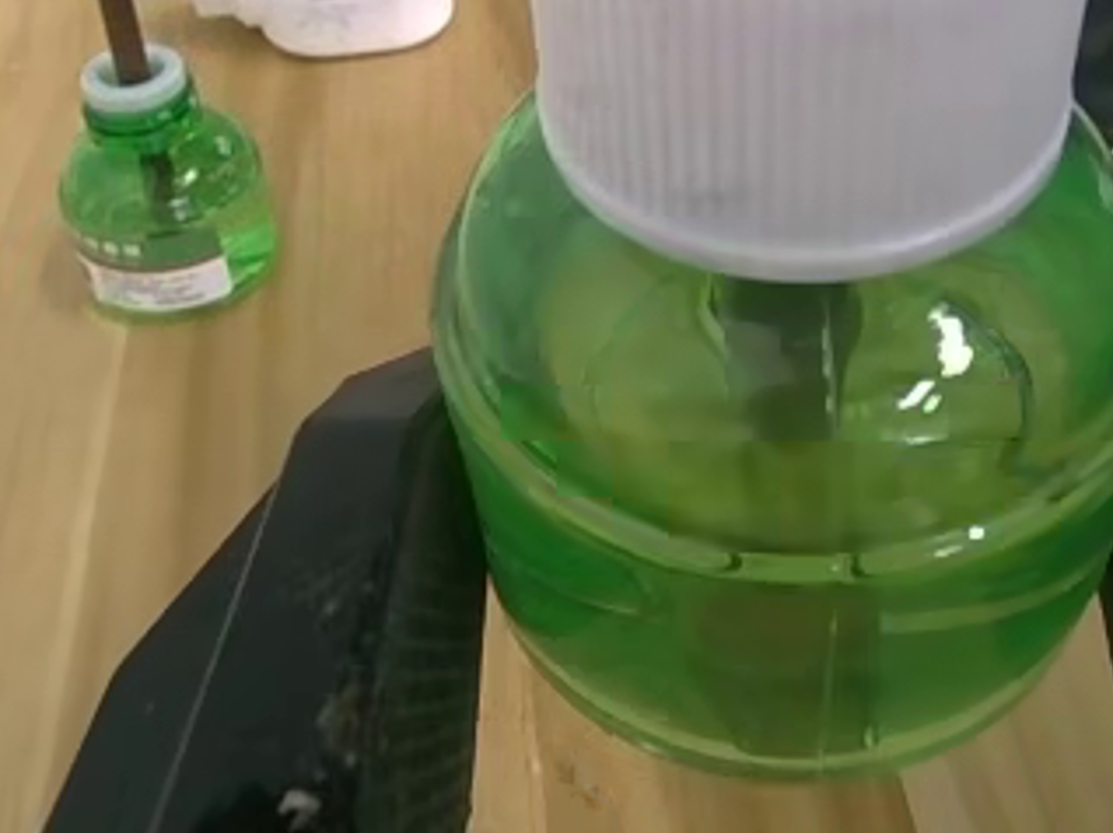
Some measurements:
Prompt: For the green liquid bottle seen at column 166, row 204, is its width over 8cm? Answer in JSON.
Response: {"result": false}

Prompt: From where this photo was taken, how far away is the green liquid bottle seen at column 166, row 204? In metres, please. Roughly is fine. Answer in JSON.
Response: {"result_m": 0.29}

